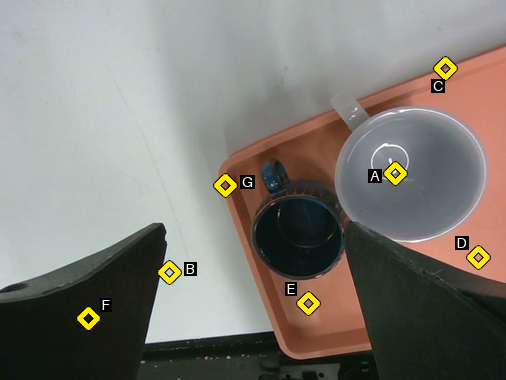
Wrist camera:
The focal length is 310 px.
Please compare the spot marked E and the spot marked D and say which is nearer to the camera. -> The spot marked D.
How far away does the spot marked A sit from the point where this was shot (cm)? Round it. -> Approximately 23 cm.
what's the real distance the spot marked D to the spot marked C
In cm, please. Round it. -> Approximately 18 cm.
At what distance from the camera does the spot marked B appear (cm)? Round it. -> Approximately 39 cm.
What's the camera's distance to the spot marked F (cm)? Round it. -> Approximately 8 cm.
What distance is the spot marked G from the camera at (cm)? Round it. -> Approximately 30 cm.
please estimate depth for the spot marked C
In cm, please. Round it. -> Approximately 24 cm.
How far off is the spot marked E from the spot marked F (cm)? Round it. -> Approximately 29 cm.
